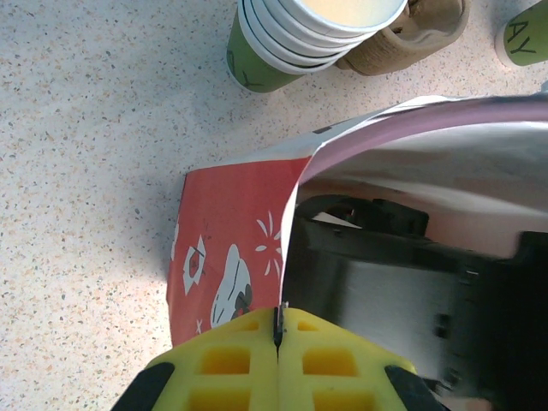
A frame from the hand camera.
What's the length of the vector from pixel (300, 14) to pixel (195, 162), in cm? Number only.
18.1
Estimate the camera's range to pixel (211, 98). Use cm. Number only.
32.4
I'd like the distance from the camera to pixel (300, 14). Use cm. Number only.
17.5
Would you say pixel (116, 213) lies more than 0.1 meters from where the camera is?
Yes
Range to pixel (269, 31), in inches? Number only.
8.1
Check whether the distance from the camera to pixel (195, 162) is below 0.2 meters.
No
